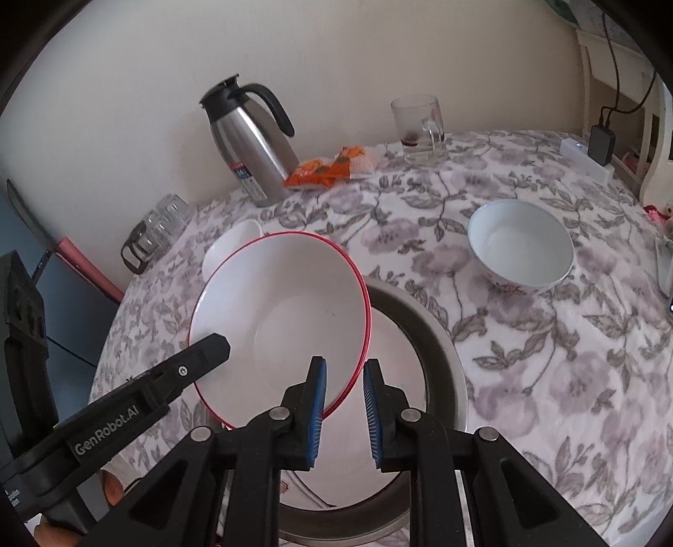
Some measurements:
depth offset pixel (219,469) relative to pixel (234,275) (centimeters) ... -10
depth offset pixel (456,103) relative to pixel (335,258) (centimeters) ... 25
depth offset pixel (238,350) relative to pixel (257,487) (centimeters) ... 12
